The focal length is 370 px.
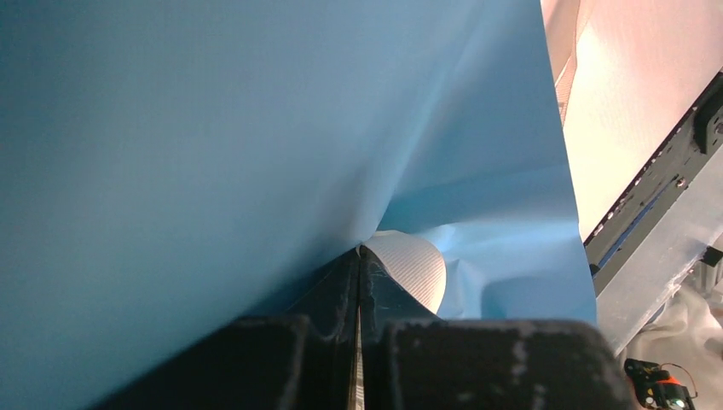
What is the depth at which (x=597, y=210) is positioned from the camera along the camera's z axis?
0.281 metres

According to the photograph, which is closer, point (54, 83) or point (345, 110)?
point (54, 83)

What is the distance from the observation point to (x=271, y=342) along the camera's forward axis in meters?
0.032

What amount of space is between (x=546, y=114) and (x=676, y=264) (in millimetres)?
557

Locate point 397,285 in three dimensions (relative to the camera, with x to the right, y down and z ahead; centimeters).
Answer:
(0.9, 2.1, 9.8)

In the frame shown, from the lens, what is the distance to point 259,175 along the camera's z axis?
0.383 feet

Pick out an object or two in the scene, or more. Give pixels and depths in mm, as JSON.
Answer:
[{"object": "paper", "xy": [213, 127], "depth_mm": 102}, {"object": "ribbon", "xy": [414, 269], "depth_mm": 136}]

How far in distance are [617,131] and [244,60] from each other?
0.238 metres

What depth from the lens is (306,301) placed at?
0.086 m

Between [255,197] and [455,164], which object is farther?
[455,164]

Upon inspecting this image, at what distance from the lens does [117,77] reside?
0.084 metres

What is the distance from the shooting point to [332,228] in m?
0.144

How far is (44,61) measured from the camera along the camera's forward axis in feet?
0.250

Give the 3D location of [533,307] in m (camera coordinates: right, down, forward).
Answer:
(0.103, 0.061, 0.221)

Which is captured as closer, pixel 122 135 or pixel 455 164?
pixel 122 135

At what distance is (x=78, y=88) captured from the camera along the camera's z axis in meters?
0.081

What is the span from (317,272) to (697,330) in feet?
3.363

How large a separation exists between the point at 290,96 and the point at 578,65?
0.481 ft
